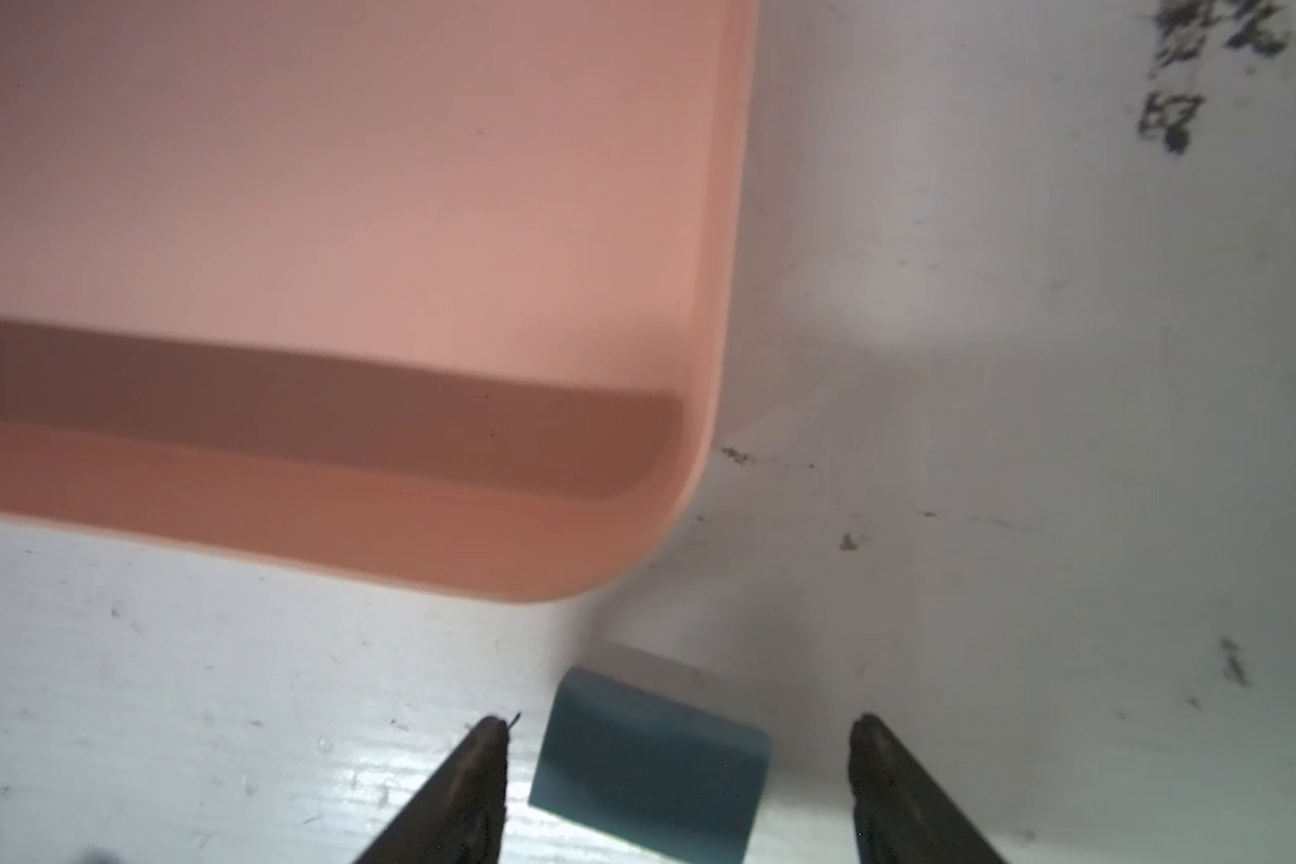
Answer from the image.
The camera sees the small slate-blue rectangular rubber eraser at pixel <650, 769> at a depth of 10.1 cm.
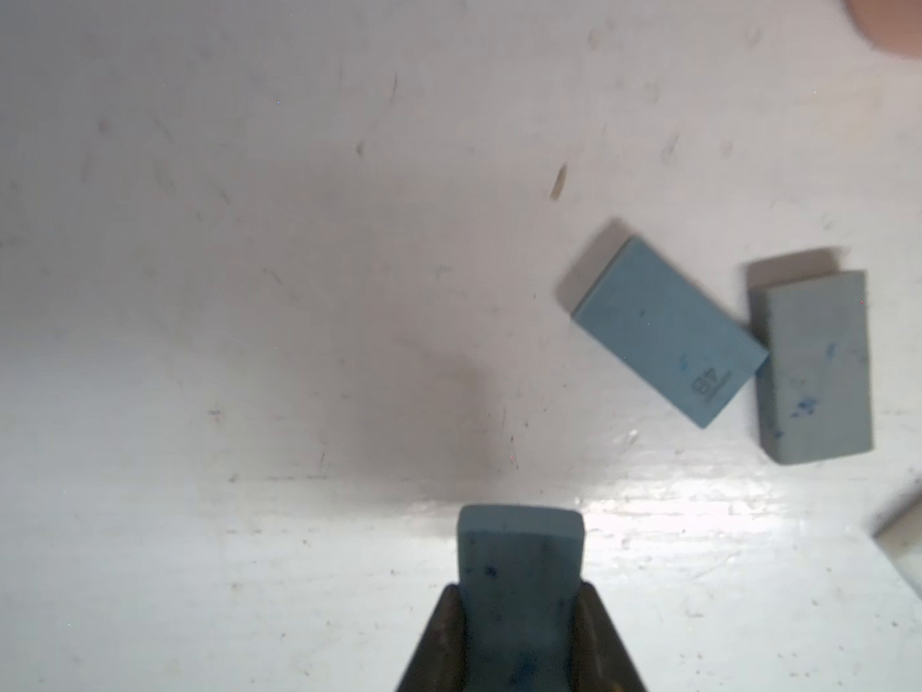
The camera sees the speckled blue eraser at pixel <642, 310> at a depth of 10.7 cm.
